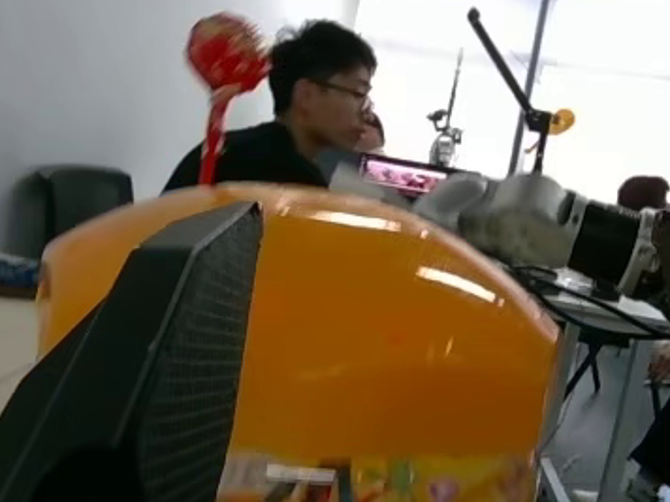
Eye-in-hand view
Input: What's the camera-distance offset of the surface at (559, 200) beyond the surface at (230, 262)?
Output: roughly 38.8 centimetres
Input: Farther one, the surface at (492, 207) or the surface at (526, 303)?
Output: the surface at (492, 207)
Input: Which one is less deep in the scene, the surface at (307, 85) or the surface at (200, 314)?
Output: the surface at (200, 314)
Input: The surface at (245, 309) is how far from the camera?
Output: roughly 9.8 centimetres
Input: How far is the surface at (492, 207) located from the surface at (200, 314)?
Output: roughly 44.1 centimetres
